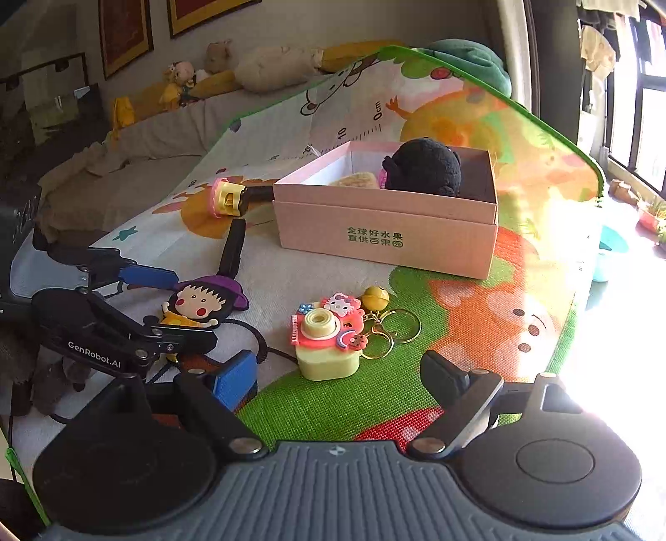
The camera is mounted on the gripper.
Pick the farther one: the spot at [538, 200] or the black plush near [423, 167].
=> The spot at [538, 200], I'd say.
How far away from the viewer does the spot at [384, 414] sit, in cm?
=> 15.7 centimeters.
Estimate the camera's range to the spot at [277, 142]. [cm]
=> That's 77.4 centimeters.
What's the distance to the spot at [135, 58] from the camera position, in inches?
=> Maybe 55.3 inches.
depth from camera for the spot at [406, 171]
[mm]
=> 259 millimeters or so.
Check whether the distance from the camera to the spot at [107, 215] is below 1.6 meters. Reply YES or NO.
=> YES.
